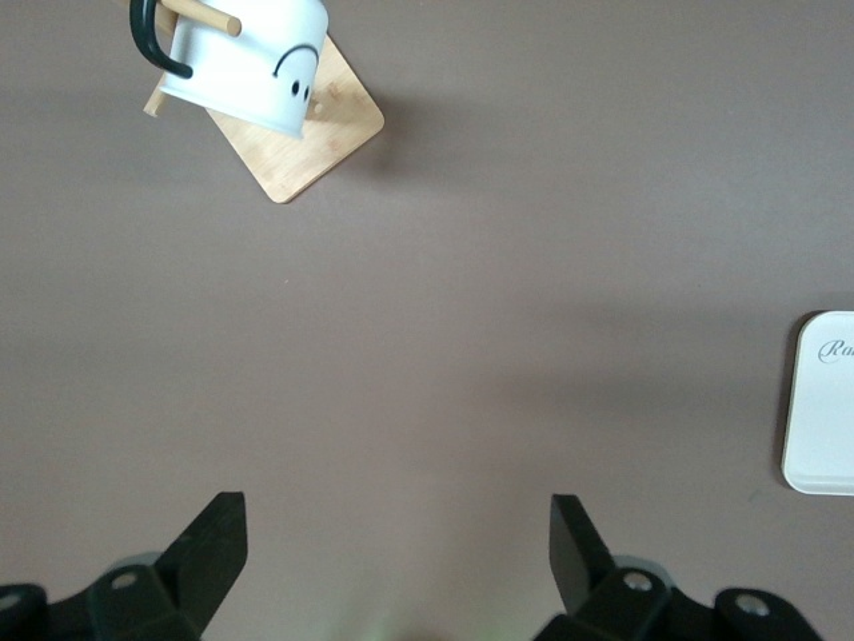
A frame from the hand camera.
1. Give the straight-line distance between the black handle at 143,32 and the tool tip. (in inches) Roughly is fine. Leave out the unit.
11
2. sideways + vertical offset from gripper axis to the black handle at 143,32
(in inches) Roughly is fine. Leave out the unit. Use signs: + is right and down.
(-6, -8)
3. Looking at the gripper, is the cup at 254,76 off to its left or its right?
left
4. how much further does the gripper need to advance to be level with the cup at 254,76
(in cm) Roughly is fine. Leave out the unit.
15
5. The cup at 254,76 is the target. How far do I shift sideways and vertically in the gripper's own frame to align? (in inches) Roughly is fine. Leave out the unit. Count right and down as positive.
(-4, -8)
